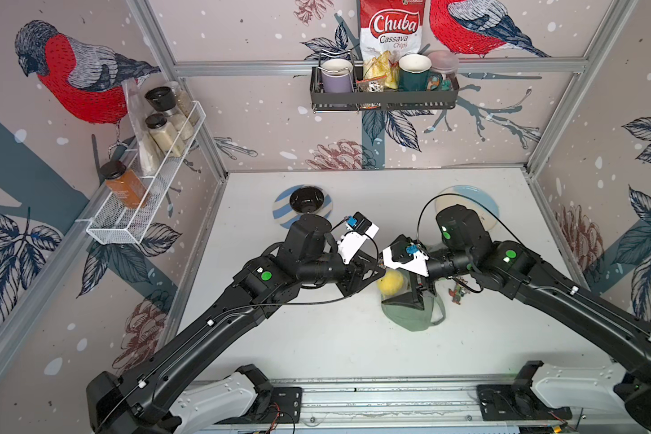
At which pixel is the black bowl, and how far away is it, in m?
(302, 196), 1.076 m
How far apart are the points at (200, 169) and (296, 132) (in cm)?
36.0
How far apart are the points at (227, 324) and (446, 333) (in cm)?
60.1
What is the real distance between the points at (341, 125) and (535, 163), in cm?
73.8
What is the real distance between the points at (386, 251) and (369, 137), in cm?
69.6
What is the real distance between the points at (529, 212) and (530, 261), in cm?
65.7
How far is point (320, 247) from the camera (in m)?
0.548
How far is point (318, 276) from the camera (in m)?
0.576
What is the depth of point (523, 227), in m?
1.070
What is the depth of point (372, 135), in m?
1.193
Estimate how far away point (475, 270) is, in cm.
53.9
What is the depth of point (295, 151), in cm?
122.7
